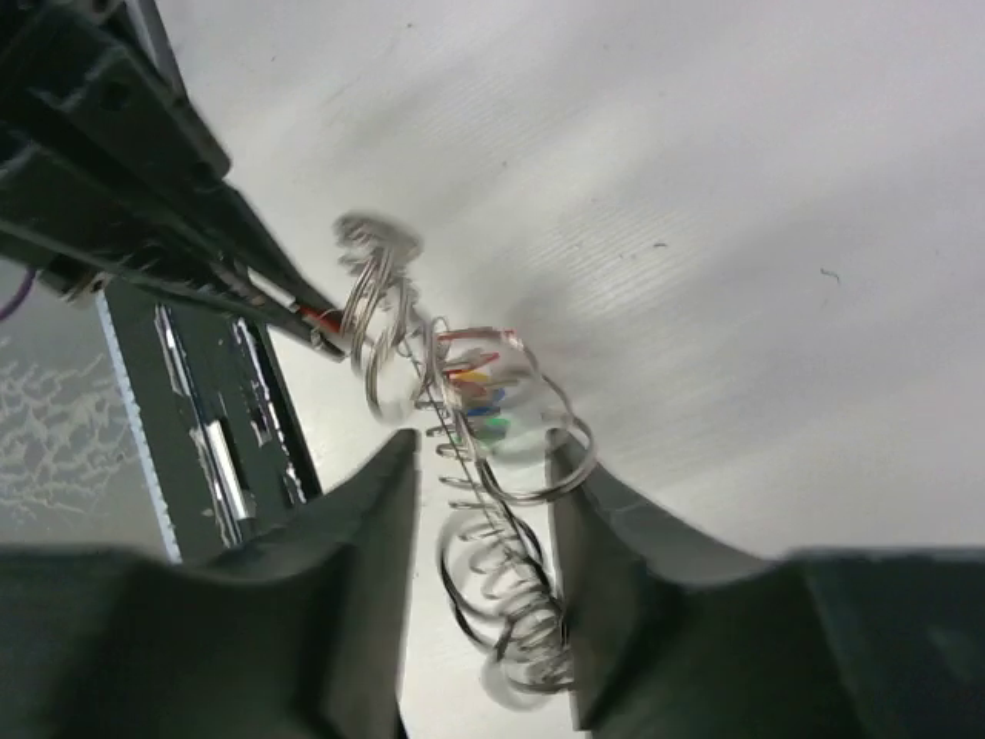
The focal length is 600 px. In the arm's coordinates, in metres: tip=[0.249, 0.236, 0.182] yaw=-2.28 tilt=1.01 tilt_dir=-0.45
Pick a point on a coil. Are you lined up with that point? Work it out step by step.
Coil: pixel (511, 407)
Spot straight below the gripper: (614, 426)
Error right in the picture ~ -0.056 m
Error up in the picture ~ 0.010 m
Picture right, in the arm's axes = (cos(yaw), sin(yaw)) = (cos(-2.28), sin(-2.28)) = (-0.651, -0.759)
Picture up, in the arm's axes = (-sin(yaw), cos(yaw)) = (0.759, -0.651)
Move = error right * picture right + error up * picture up = -0.056 * (-0.651, -0.759) + 0.010 * (0.759, -0.651) = (0.044, 0.036) m
Target = tip + move = (0.249, 0.236) + (0.044, 0.036) = (0.293, 0.272) m
Distance to move = sqrt(0.044**2 + 0.036**2) = 0.057 m
Lined up (within 0.02 m)? 0.057 >= 0.02, so no
